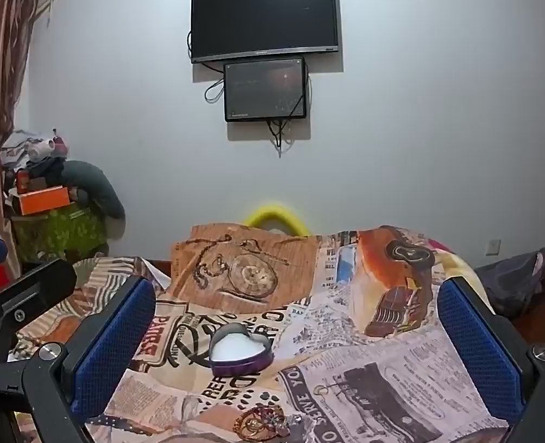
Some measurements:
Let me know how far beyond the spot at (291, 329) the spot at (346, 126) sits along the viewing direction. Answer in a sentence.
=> Along the optical axis, the spot at (346, 126) is offset behind the spot at (291, 329) by 0.948 m.
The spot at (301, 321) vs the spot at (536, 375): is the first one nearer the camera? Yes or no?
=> no
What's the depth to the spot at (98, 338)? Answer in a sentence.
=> The spot at (98, 338) is at a depth of 0.084 m.
